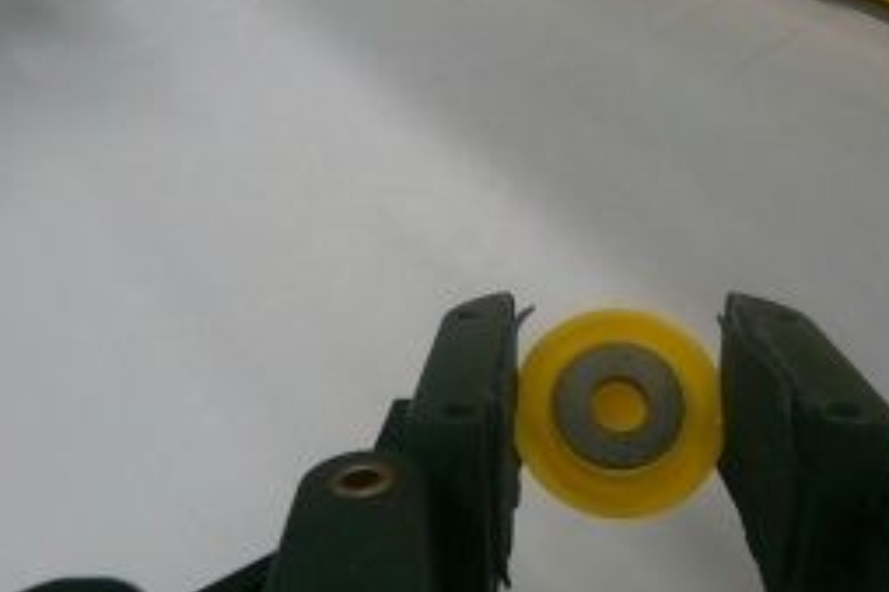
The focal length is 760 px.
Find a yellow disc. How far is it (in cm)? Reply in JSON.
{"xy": [628, 485], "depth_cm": 9.0}
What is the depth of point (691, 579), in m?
0.147
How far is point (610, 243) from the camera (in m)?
0.200
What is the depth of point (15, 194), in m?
0.214
